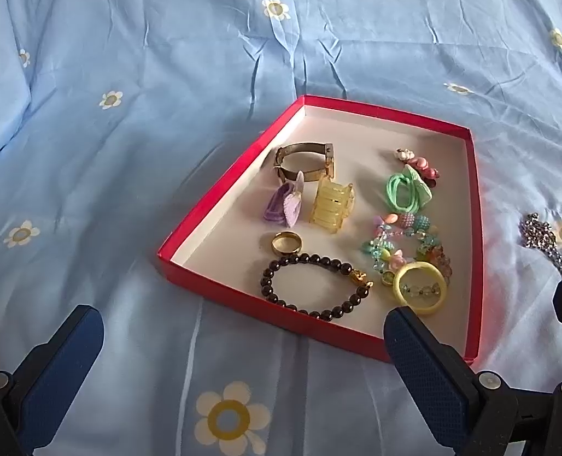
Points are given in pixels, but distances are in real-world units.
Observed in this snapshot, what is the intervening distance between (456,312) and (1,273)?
413mm

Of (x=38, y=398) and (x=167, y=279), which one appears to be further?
(x=167, y=279)

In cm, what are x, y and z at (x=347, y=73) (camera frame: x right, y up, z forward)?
(11.1, 24.3, 48.9)

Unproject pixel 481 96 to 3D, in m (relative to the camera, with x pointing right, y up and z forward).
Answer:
(0.312, 0.193, 0.420)

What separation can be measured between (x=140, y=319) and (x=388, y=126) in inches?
13.07

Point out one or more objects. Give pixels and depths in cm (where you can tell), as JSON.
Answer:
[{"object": "gold ring", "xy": [287, 243]}, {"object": "red tray", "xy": [216, 197], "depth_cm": 26.7}, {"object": "pink charm", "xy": [417, 163], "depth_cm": 31.0}, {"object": "blue flowered duvet", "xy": [149, 45], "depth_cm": 49.8}, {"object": "yellow ring bangle", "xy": [420, 289]}, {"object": "lilac bow clip", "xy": [287, 203], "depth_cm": 25.4}]

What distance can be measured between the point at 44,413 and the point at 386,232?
0.794ft

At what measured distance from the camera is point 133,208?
1.006 feet

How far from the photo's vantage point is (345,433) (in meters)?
0.154

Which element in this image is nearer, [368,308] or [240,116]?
[368,308]

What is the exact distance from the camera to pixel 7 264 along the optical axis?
0.270 meters

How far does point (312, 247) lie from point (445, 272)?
0.103 m

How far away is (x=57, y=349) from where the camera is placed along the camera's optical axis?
2.82 inches

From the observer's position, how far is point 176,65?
0.503 meters

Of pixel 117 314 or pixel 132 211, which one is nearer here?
pixel 117 314

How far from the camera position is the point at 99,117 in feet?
1.563

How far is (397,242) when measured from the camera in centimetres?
25.0

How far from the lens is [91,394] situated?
184 millimetres
